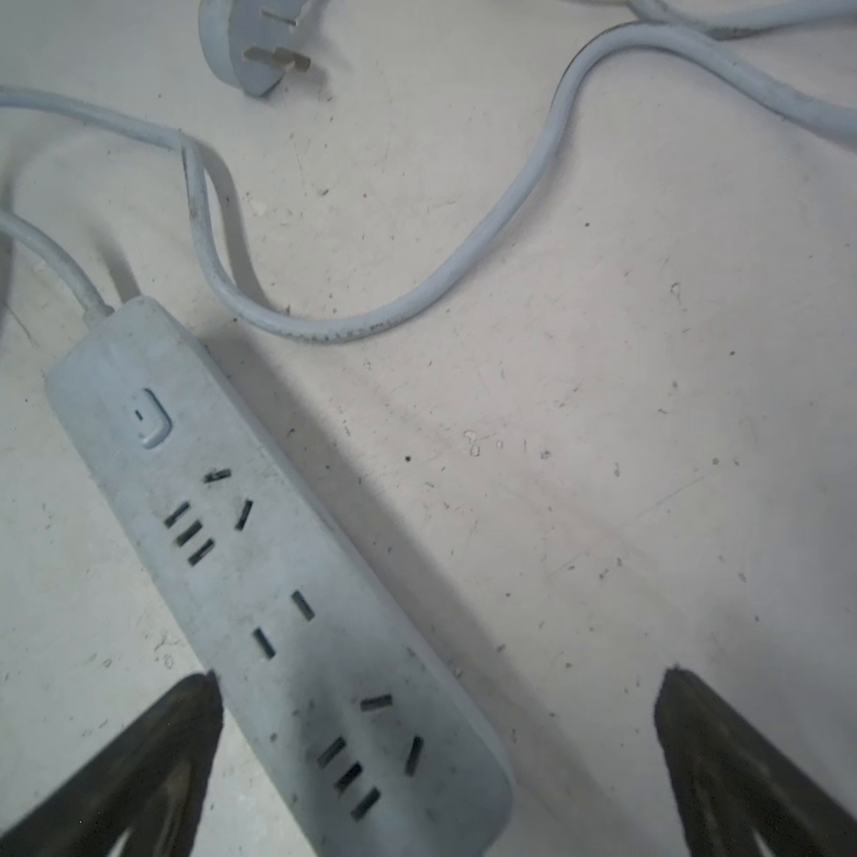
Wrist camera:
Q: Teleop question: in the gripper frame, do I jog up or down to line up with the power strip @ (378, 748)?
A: Down
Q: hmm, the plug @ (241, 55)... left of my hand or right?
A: Left
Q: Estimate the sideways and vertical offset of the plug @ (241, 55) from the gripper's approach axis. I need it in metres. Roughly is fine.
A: 0.08 m left / 0.13 m up
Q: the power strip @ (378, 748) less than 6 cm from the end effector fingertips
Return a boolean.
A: True
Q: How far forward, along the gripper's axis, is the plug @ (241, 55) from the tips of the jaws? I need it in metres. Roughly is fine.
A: Approximately 0.17 m
